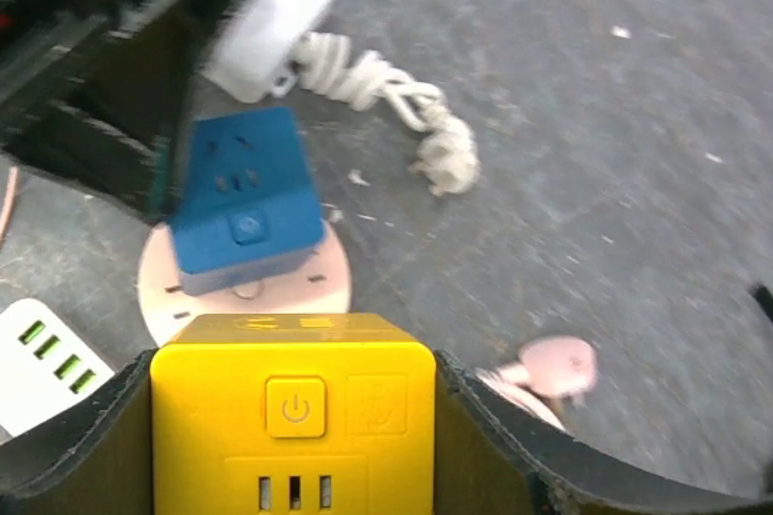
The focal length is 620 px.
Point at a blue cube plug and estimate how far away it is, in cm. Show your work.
Pixel: (246, 226)
Edges: (177, 212), (313, 185)
Size in pixels = sqrt((313 - 177)**2 + (212 - 185)**2) = 139 px
True size ~ 5.4 cm
Distance from the camera = focal length * true size / size in pixels = 620 * 5.4 / 139 = 24.1 cm
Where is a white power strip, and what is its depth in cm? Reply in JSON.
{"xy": [30, 370], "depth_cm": 27.1}
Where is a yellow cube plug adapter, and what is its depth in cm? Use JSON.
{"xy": [292, 394], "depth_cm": 12.4}
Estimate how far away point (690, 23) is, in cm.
40.0
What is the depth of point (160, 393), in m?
0.12
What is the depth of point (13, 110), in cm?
15.7
